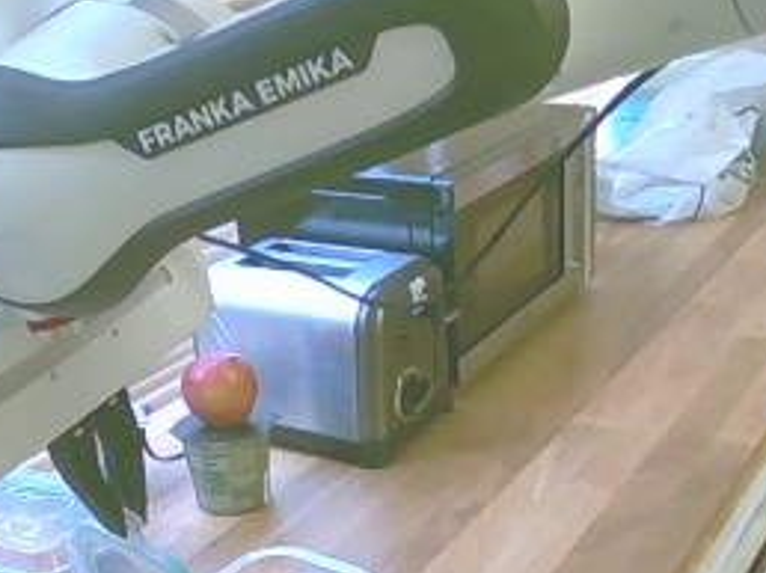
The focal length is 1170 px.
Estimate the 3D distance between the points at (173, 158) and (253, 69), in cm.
4.4
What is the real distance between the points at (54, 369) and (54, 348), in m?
0.011
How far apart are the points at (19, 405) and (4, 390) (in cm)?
1.2
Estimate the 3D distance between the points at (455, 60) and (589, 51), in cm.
4.8
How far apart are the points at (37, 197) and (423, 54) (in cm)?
14.7
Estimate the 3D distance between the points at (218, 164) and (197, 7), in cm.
13.0
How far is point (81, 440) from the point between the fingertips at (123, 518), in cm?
8.0
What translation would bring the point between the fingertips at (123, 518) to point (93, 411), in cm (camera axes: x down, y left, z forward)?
-6.3, 0.2, -6.4
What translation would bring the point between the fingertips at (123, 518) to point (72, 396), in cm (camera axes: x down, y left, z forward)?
-7.0, 0.7, -8.9
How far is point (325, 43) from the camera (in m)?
0.376
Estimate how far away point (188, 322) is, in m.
0.685
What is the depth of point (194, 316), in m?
0.688
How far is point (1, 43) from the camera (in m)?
0.501
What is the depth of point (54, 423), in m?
0.627
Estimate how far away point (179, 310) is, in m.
0.676
